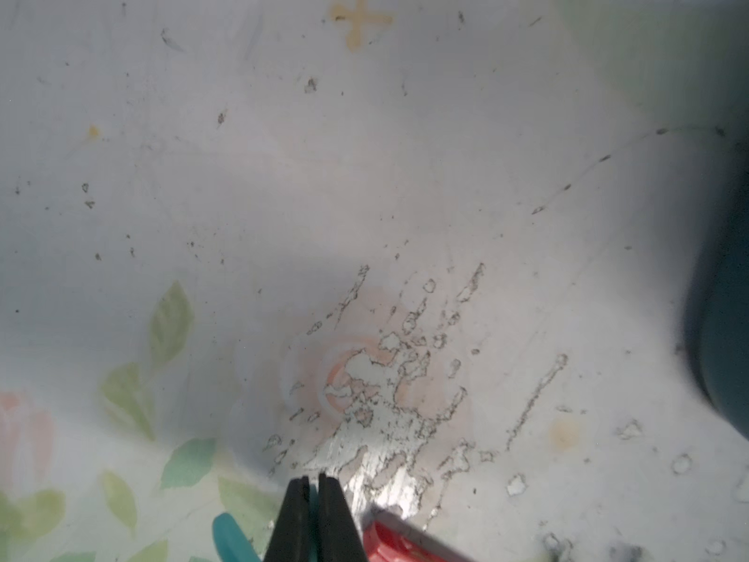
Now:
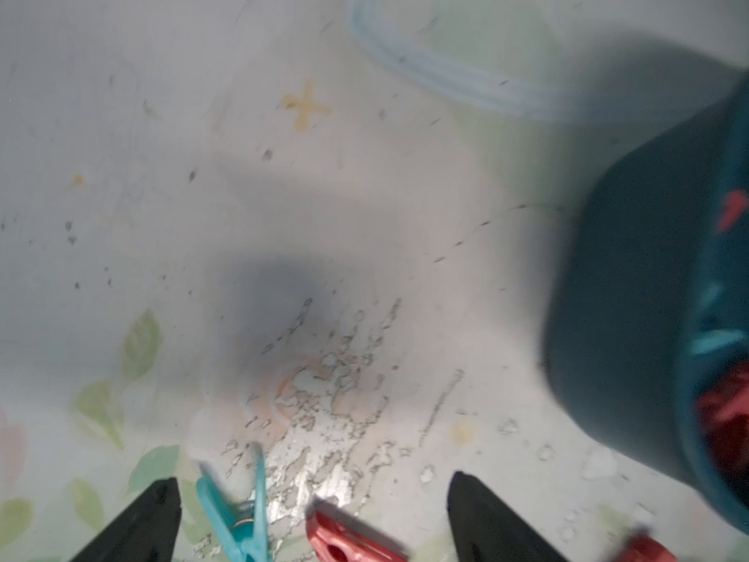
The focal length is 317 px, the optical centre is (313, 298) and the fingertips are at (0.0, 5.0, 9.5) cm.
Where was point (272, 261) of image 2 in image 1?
[318, 220]
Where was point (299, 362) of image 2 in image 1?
[354, 345]
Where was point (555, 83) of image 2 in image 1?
out of view
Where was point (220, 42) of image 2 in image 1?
out of view
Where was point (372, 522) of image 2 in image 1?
[444, 538]
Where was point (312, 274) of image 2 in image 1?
[368, 235]
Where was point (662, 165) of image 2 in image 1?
out of view
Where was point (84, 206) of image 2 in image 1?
[100, 163]
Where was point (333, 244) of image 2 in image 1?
[395, 196]
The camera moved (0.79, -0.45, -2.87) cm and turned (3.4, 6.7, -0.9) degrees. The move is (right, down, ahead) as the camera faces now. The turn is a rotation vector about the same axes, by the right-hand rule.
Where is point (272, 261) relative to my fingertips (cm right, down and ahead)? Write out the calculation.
Match in image 1: (318, 220)
Lens distortion: small, but non-square pixels can throw off triangulation
Depth: about 15.6 cm
Right of the camera = (x - centre x) * depth / focal length = (272 - 313) * 15.6 / 317 = -2.0 cm
Down from the camera = (y - centre y) * depth / focal length = (261 - 298) * 15.6 / 317 = -1.8 cm
From the fingertips = (right, down, depth) - fingertips = (-2.0, -1.8, 15.6) - (0.0, 5.0, 9.5) = (-2.0, -6.8, 6.1) cm
If I closed now, would that point be between the fingertips? no
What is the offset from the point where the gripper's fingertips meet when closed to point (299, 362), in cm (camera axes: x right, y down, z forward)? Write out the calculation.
Match in image 1: (354, 345)
Lens distortion: small
Without the rotation = (354, 345) rotated by (-3.4, -6.7, 0.9) degrees = (316, 364)
Disparity in x = 316 - 299 = 17 px
Pixels from centre = 316 - 313 = 3 px
Depth = (focal length * move right - pixels from centre * move ahead) / disparity = (317 * 0.79 - 3 * (-2.87)) / 17 = (250.43 - (-8.61)) / 17 = 259.04 / 17 = 15.2 cm
Right of the camera: about -0.7 cm
Down from the camera: about 2.9 cm
From the fingertips = (right, down, depth) - fingertips = (-0.7, 2.9, 15.2) - (0.0, 5.0, 9.5) = (-0.7, -2.1, 5.7) cm
If I closed now, would that point be between the fingertips? no
